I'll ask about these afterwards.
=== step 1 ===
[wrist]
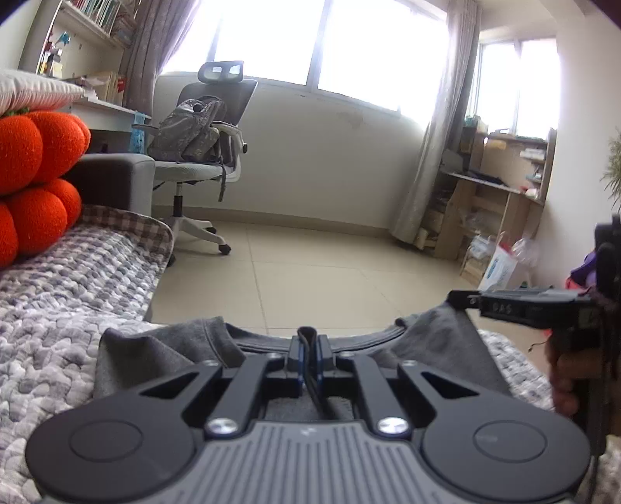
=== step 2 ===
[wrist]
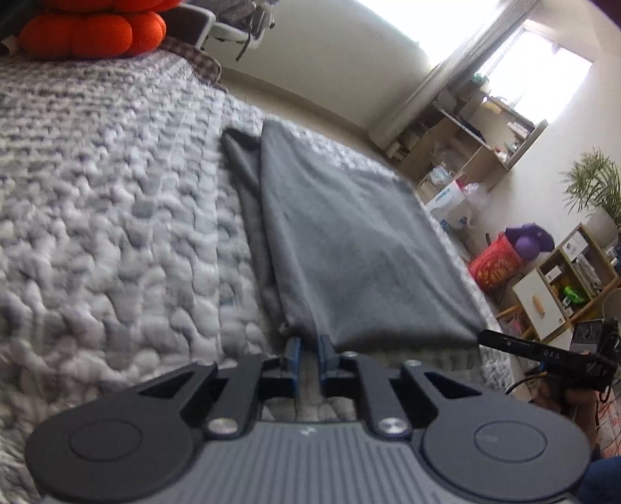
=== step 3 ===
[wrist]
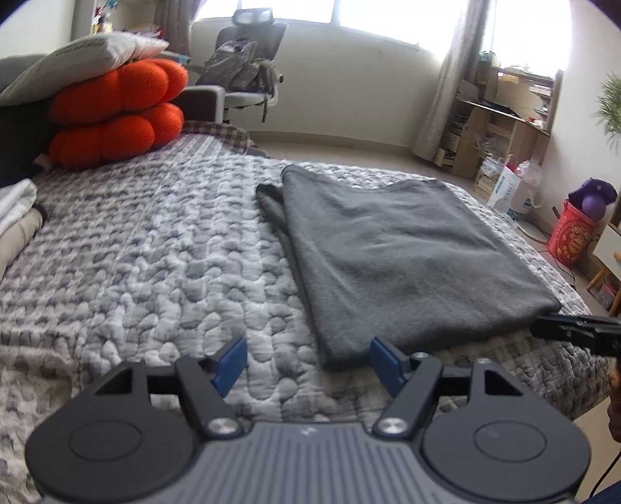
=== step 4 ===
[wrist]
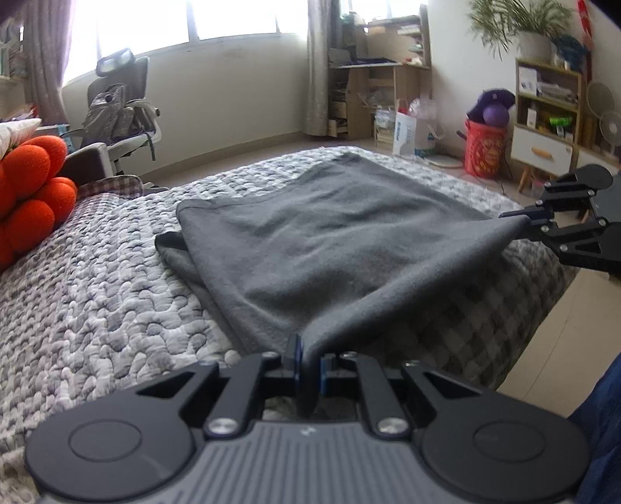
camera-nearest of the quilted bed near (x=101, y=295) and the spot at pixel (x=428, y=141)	quilted bed near (x=101, y=295)
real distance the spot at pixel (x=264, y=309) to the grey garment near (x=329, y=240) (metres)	0.08
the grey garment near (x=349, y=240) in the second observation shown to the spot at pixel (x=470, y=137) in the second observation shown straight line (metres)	2.51
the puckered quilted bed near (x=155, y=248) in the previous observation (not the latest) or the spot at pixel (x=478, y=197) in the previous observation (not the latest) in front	puckered quilted bed near (x=155, y=248) in the previous observation (not the latest)
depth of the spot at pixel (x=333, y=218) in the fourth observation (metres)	0.27
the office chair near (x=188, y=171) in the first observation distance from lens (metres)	1.14
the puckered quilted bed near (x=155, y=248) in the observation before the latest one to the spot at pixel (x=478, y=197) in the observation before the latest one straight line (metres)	2.25
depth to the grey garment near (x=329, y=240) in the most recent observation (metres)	0.23
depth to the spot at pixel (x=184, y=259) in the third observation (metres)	0.24
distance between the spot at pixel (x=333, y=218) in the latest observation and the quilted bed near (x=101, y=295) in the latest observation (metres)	0.24
